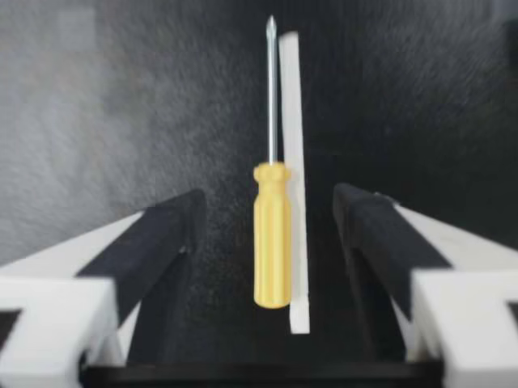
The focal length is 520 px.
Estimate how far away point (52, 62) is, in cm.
26.0
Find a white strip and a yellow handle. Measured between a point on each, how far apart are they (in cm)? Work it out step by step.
White strip: at (288, 42), depth: about 25.4 cm
Yellow handle: at (272, 209), depth: about 24.4 cm
Difference in the image plane: about 8.3 cm
Depth difference = 25.4 - 24.4 = 1.0 cm
Total distance = sqrt(difference in the image plane^2 + depth difference^2) = sqrt(8.3^2 + 1.0^2) = 8.4 cm
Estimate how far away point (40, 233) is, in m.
0.260
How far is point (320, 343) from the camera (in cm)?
25.2
